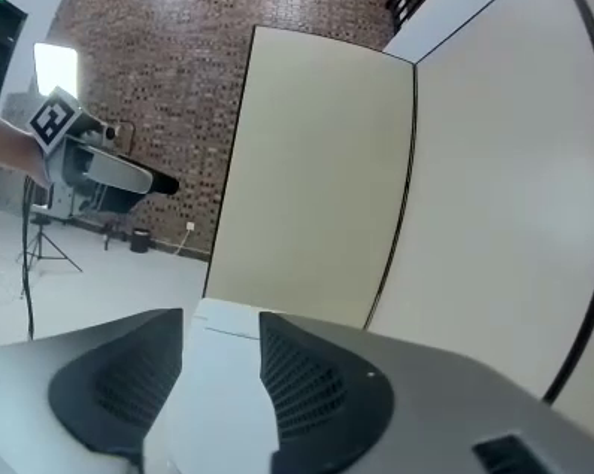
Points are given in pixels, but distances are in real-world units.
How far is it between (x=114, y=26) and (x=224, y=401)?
4050 mm

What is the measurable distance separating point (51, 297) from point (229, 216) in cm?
132.1

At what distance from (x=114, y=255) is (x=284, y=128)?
83.01 inches

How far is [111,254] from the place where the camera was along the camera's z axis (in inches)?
70.92

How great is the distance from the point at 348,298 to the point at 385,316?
199 mm

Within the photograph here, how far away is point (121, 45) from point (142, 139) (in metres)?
1.460

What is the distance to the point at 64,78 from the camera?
0.649 meters

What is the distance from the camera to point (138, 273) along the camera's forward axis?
5.537ft

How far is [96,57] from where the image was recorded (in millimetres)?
1600

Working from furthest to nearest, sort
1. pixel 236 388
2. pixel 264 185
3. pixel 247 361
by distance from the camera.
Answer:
pixel 264 185, pixel 247 361, pixel 236 388

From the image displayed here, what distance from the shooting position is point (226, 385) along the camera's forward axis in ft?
1.646

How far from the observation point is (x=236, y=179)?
0.964 m

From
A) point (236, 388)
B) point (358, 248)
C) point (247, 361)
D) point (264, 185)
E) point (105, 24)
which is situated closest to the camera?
point (236, 388)

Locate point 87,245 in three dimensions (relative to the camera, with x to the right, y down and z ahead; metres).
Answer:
(-2.200, 0.175, 1.752)

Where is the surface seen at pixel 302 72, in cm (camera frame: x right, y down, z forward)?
(7.0, -75.6, 91.4)

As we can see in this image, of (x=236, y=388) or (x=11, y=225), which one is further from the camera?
(x=11, y=225)

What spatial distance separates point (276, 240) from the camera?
3.457 ft

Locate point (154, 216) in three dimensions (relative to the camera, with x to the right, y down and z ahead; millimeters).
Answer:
(-1638, -203, 2265)

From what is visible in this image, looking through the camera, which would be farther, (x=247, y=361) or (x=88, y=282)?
(x=88, y=282)

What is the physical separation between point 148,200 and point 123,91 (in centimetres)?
147.9

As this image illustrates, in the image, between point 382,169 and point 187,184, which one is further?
point 187,184

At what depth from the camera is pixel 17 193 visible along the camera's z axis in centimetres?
142.1

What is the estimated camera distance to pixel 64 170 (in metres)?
0.151
